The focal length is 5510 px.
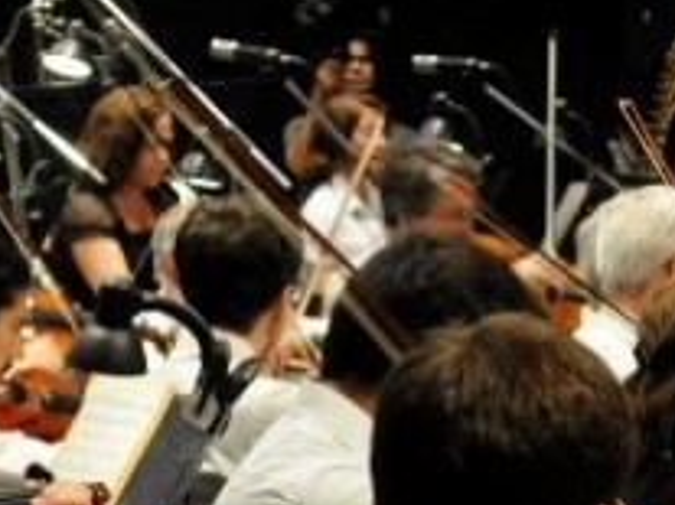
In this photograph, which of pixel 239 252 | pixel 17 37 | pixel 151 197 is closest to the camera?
pixel 239 252

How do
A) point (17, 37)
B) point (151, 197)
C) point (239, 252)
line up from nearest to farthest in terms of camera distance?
point (239, 252) < point (151, 197) < point (17, 37)

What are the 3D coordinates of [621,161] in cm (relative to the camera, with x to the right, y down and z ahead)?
(90, -29, 1760)

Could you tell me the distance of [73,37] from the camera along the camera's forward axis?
1812cm

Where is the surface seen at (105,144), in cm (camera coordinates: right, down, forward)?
(-62, -29, 1476)

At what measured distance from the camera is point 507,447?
4.48 metres

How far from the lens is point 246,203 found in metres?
9.72

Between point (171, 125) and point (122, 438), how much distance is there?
23.1 feet

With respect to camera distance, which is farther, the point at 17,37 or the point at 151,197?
the point at 17,37

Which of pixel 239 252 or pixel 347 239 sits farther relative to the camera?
pixel 347 239

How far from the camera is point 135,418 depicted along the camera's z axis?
8.16m

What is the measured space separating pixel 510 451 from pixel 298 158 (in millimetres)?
13350

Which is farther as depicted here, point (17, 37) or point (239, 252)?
point (17, 37)

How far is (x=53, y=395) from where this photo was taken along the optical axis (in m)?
10.5

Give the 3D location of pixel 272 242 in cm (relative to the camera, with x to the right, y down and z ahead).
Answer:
(-11, -2, 970)

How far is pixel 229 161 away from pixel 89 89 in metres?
7.66

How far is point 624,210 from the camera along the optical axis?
10803 millimetres

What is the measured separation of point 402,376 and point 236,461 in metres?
4.84

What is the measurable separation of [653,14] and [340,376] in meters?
14.6

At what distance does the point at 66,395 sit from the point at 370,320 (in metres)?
3.64

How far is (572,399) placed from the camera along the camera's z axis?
4.53 meters

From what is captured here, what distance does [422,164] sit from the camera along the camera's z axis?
48.3 ft

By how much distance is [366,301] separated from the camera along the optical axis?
7254 millimetres
